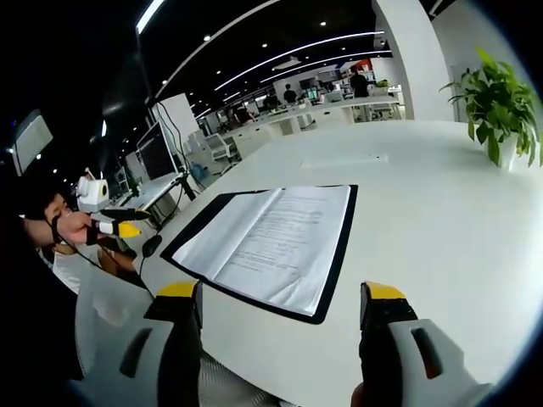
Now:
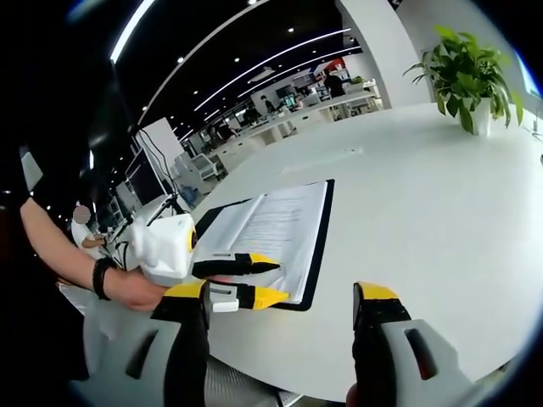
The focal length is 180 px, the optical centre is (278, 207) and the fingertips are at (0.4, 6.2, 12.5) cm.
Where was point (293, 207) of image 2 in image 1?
[313, 208]
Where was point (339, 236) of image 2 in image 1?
[360, 246]
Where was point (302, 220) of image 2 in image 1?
[322, 223]
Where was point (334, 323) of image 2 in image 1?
[346, 340]
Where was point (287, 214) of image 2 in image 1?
[305, 214]
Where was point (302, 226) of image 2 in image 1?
[321, 231]
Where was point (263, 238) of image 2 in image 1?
[278, 237]
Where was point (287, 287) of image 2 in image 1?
[300, 295]
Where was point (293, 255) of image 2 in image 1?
[311, 260]
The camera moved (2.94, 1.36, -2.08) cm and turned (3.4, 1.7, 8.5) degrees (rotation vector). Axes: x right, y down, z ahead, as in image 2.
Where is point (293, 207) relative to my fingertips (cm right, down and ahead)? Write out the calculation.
Same point in image 1: (313, 208)
Lens distortion: small
With the camera's turn undone = (313, 208) rotated by (-3.4, -1.7, -8.5) degrees = (308, 214)
Disparity in x = 308 - 293 = 15 px
Pixels from centre = 308 - 278 = 30 px
Depth = (focal length * move right - pixels from centre * move ahead) / disparity = (180 * 2.94 - 30 * (-2.08)) / 15 = (529.2 - (-62.4)) / 15 = 591.6 / 15 = 39.4 cm
Right of the camera = (x - centre x) * depth / focal length = (293 - 278) * 39.4 / 180 = 3.3 cm
Down from the camera = (y - centre y) * depth / focal length = (207 - 207) * 39.4 / 180 = 0.0 cm
From the fingertips = (right, down, depth) - fingertips = (3.3, 0.0, 39.4) - (0.4, 6.2, 12.5) = (2.9, -6.2, 26.9) cm
Between the fingers? no
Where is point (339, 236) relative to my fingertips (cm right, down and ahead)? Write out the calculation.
Same point in image 1: (360, 246)
Lens distortion: too large to triangulate
Depth by eye ~ 26.9 cm
Right of the camera ~ 9.6 cm
Down from the camera ~ 4.6 cm
From the fingertips = (right, down, depth) - fingertips = (9.6, 4.6, 26.9) - (0.4, 6.2, 12.5) = (9.2, -1.6, 14.4) cm
Between the fingers? no
